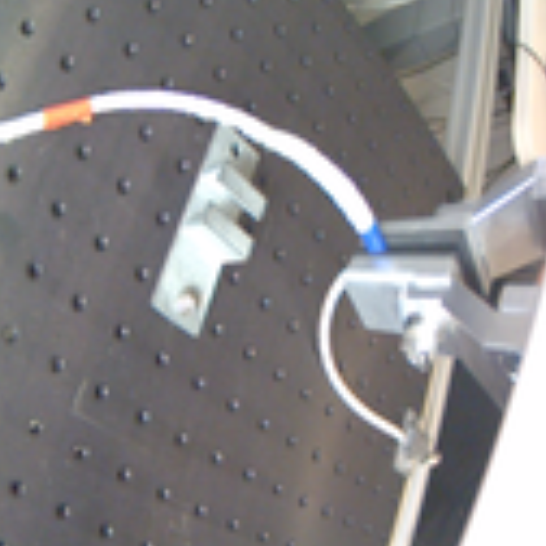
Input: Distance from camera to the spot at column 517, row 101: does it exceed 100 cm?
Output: No
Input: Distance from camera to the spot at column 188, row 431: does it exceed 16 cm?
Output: Yes
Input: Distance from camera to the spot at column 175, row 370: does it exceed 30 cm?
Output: No
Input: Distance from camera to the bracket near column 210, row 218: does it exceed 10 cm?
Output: Yes
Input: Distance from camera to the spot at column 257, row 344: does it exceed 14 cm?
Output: Yes
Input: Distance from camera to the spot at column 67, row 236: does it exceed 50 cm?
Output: No
